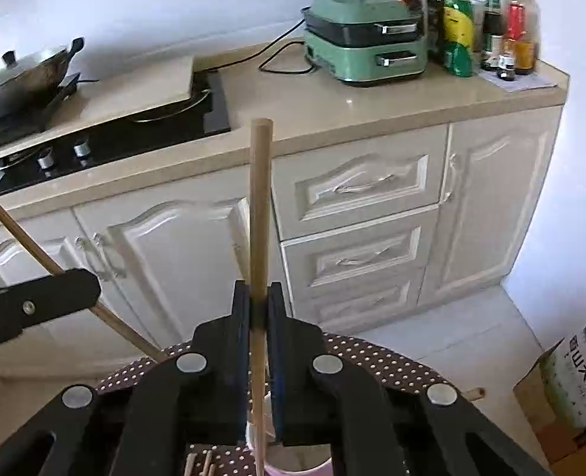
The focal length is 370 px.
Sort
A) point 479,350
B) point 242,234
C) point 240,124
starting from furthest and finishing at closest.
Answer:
point 479,350 > point 242,234 > point 240,124

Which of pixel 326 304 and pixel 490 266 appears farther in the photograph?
pixel 490 266

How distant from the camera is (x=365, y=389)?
7.3 cm

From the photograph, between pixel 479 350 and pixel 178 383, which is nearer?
pixel 178 383

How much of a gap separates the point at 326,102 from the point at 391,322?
2.560ft

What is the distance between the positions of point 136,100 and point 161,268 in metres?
0.379

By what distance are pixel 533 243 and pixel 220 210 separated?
0.984 metres

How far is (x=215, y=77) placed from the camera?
94.1 cm

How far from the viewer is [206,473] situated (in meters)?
0.323

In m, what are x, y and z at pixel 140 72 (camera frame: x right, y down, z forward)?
(-0.415, -0.450, 0.871)

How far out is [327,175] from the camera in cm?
72.4

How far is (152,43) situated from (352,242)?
2.708 ft

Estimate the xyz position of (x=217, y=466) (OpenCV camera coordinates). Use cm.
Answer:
(-7.3, 24.6, 33.1)

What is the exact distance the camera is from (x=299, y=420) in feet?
0.225

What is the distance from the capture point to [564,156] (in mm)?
788

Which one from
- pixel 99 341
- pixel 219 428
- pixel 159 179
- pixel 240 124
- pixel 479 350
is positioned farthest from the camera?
pixel 479 350

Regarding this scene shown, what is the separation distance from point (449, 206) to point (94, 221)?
0.827m

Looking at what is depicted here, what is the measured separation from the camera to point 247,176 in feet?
2.244

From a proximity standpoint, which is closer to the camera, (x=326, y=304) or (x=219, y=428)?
(x=219, y=428)

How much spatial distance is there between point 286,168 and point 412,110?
0.921 feet

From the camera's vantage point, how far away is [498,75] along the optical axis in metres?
0.770

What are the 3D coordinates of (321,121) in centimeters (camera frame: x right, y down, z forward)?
(5.7, -22.0, 67.6)

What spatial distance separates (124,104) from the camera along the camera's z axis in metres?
0.693
